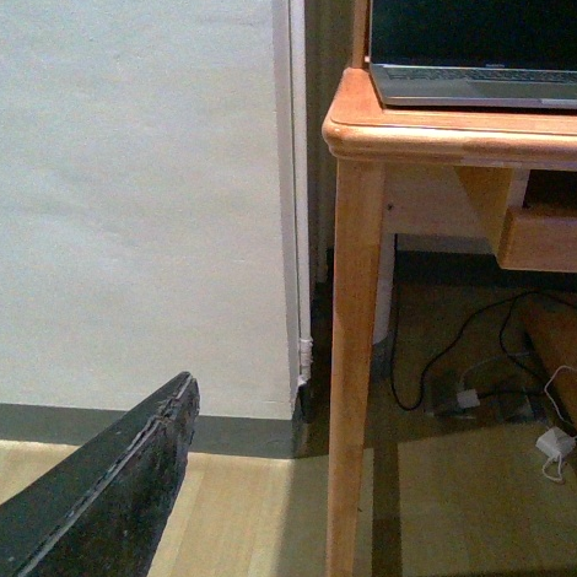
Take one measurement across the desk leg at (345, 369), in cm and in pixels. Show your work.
Real size ≈ 3.6 cm
Opposite edges: (331, 369), (368, 370)
Size in pixels = sqrt((368 - 331)^2 + (370 - 369)^2) = 37 px
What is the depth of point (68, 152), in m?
0.672
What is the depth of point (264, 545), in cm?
82.9
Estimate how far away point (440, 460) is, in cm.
98.7
